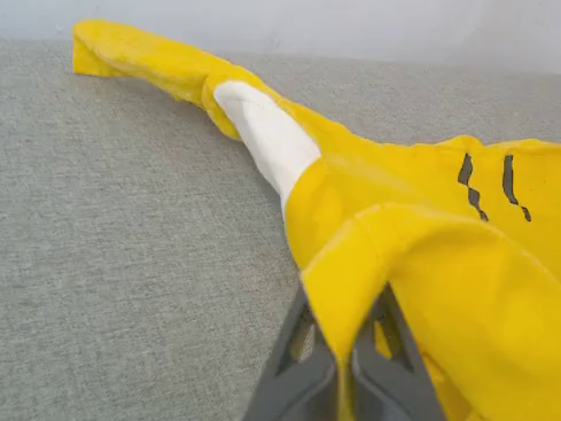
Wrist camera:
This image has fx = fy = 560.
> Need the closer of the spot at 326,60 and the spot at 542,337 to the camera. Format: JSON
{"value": "spot at 542,337"}
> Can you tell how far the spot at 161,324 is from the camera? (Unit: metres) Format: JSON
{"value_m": 0.197}
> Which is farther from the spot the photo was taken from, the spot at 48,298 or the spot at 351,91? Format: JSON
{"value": "spot at 351,91"}
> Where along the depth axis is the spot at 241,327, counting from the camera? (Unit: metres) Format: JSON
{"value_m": 0.203}
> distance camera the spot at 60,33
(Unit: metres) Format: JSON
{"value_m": 0.464}
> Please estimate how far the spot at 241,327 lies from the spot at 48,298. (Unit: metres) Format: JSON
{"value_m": 0.063}
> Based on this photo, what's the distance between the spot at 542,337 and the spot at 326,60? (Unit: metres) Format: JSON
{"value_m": 0.318}
